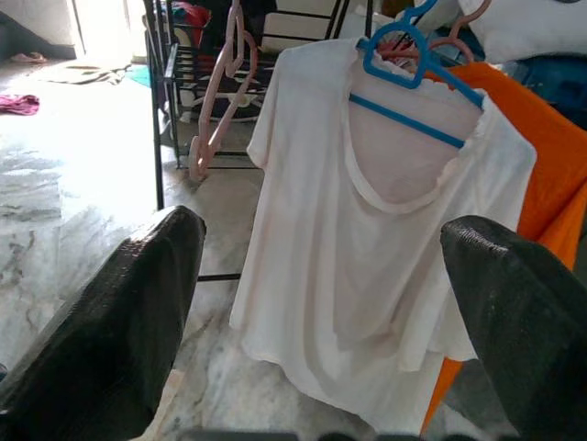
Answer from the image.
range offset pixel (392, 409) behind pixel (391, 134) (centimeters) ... 17.0
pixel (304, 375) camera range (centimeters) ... 76.9
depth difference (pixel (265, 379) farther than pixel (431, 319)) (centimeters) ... 35.0
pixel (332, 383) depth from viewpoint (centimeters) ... 73.9
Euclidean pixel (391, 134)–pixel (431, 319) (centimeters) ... 25.8
